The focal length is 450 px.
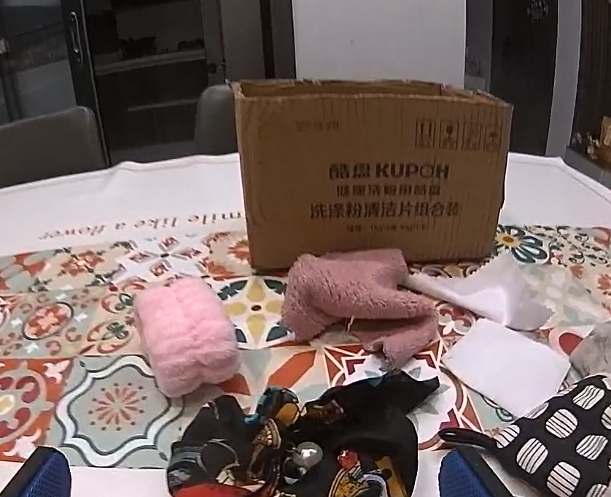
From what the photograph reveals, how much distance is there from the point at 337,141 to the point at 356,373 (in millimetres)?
174

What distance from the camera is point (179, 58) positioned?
305.7 cm

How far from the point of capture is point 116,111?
126.61 inches

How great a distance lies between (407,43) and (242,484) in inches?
59.44

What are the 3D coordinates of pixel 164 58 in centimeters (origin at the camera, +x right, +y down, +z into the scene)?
(-100.4, -146.9, 305.2)

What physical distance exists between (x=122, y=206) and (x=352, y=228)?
328mm

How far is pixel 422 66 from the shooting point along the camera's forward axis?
143.1 cm

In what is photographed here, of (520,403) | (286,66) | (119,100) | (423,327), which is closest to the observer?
(520,403)

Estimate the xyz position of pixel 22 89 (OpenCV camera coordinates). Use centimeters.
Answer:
(-106.4, -67.4, 142.8)

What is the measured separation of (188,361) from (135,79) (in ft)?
11.21

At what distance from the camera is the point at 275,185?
35.2cm

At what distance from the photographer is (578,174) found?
0.71 m

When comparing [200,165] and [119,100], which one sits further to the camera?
[119,100]

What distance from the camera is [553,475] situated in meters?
0.18

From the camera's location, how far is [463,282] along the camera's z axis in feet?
1.21

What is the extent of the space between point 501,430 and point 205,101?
0.70m

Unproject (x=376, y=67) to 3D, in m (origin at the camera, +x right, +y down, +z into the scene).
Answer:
(0.249, -0.617, 1.427)

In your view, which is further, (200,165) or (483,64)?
(483,64)

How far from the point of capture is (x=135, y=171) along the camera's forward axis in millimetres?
686

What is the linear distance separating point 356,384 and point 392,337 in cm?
8.3

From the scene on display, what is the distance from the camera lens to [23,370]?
0.923ft

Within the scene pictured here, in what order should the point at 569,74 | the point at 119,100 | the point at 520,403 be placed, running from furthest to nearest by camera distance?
the point at 119,100
the point at 569,74
the point at 520,403

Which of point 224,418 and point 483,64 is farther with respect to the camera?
point 483,64
